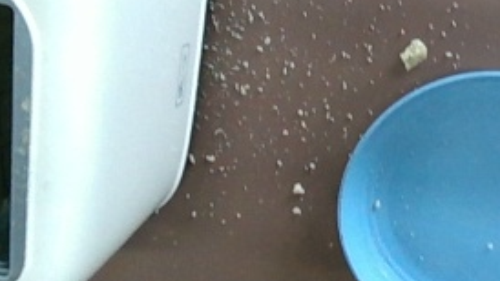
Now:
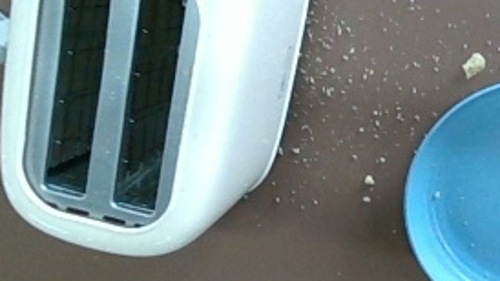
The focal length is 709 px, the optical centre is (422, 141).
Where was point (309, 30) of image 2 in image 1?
[213, 17]
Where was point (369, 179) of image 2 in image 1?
[298, 188]
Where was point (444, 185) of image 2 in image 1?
[385, 193]
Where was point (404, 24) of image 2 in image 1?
[328, 7]
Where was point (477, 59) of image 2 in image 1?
[417, 46]
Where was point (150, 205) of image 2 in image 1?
[5, 264]
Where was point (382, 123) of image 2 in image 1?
[309, 124]
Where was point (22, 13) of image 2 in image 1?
out of view
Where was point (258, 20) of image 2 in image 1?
[118, 31]
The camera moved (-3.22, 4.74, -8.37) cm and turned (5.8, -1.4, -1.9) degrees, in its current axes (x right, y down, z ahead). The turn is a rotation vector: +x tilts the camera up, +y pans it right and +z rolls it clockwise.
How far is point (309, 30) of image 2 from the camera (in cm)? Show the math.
In image 1: (213, 17)
Lens distortion: small
With the camera's turn undone = (213, 17) rotated by (-5.8, 1.4, 1.9) degrees = (237, 84)
Disparity in x = 237 - 309 = -72 px
Pixels from centre = 237 - 422 = -185 px
Depth = (focal length × move right - pixels from centre × move ahead) / disparity = (709 × (-3.22) - (-185) × (-8.37)) / (-72) = (-2282.98 - 1548.45) / (-72) = -3831.43 / (-72) = 53.2 cm
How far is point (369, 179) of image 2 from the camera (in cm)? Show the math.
In image 1: (298, 188)
Lens distortion: small
With the camera's turn undone = (298, 188) rotated by (-5.8, 1.4, 1.9) degrees = (312, 257)
Disparity in y = 257 - 179 = 78 px
Pixels from centre = 257 - 141 = 116 px
Depth = (focal length × move down - pixels from centre × move ahead) / disparity = (709 × 4.74 - 116 × (-8.37)) / 78 = (3360.66 - (-970.92)) / 78 = 4331.58 / 78 = 55.5 cm
